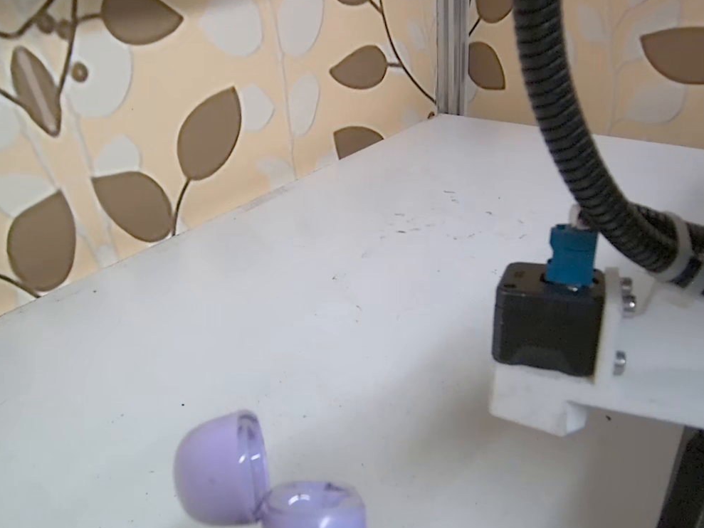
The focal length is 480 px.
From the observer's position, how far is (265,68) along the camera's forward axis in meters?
0.613

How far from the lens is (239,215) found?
582mm

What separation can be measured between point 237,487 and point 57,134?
50.2cm

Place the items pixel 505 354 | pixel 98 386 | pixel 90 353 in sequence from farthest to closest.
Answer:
pixel 90 353 → pixel 98 386 → pixel 505 354

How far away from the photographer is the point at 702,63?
60.1cm

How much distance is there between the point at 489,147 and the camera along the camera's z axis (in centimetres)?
65.3

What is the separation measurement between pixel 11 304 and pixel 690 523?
580 millimetres

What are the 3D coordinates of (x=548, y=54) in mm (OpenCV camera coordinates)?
(41, -41, 108)

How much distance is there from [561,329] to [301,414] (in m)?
0.196

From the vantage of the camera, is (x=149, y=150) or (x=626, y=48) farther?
(x=626, y=48)

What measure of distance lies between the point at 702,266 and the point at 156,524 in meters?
0.268

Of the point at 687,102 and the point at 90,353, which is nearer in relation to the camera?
the point at 90,353

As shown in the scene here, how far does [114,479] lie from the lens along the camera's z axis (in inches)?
10.81

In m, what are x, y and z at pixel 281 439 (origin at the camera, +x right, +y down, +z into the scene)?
(-0.045, 0.103, 0.289)

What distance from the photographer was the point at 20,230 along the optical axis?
1.555ft

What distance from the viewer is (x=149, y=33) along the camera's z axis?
511mm

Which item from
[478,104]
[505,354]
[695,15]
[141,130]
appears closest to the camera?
[505,354]

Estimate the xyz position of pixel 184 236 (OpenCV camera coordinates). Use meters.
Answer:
(-0.199, -0.029, 0.551)

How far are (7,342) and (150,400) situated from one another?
0.193 meters

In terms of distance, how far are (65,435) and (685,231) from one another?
35.7 cm

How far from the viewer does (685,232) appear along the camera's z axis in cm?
15.0

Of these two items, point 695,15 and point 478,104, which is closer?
point 695,15

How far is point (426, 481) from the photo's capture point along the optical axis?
10.10 inches
